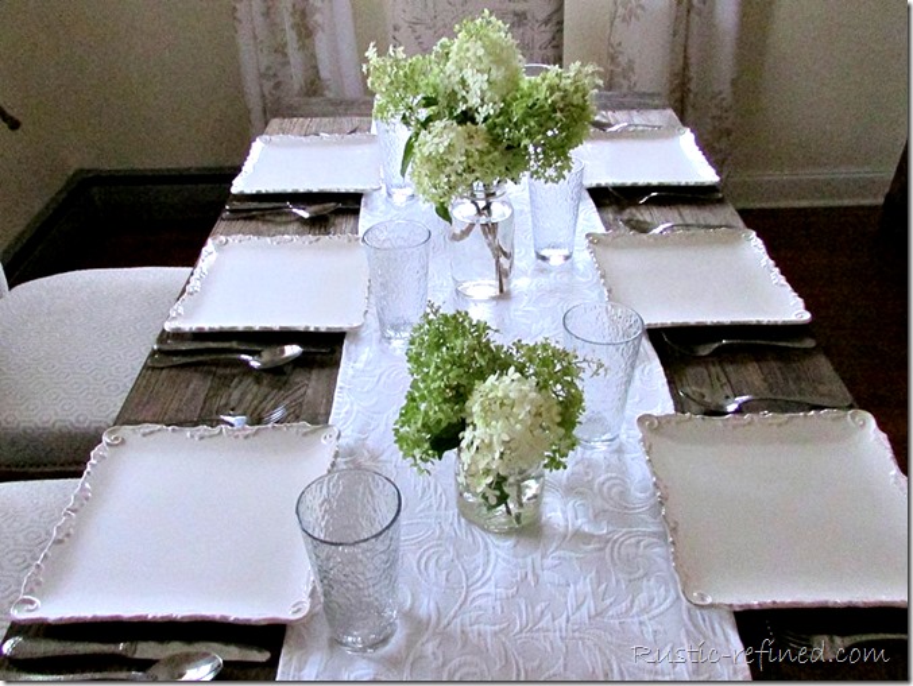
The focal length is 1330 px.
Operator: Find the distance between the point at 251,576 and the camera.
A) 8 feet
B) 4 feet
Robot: B)
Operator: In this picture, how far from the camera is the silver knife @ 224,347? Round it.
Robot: 5 feet
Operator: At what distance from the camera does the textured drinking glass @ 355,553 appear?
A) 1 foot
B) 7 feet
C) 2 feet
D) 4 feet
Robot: D)
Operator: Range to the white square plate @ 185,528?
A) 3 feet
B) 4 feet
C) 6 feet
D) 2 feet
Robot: B)
